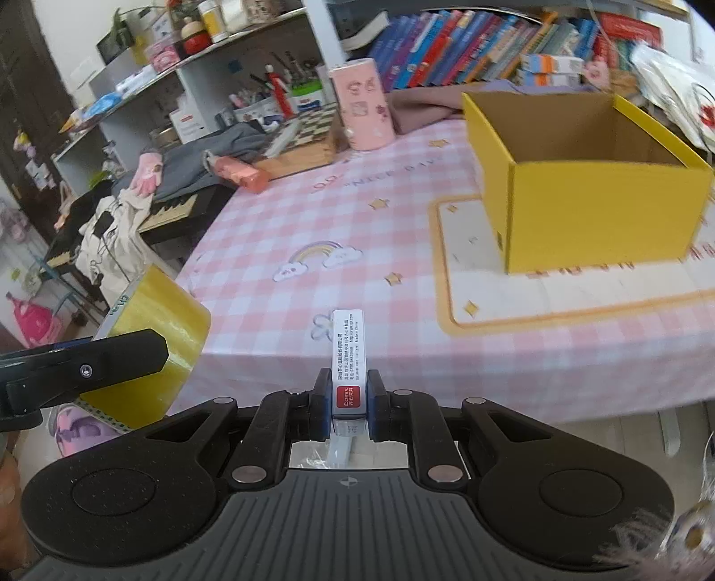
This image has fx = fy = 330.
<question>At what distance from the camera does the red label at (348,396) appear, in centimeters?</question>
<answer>about 11.9 cm</answer>
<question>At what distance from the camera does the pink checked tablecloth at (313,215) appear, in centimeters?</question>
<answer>about 44.6 cm</answer>
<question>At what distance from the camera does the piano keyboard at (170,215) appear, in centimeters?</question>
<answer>about 59.8 cm</answer>
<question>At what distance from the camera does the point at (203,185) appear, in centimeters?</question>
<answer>about 59.6 cm</answer>
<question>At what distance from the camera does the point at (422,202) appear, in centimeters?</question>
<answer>about 39.9 cm</answer>
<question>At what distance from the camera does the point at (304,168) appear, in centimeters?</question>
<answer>about 55.2 cm</answer>
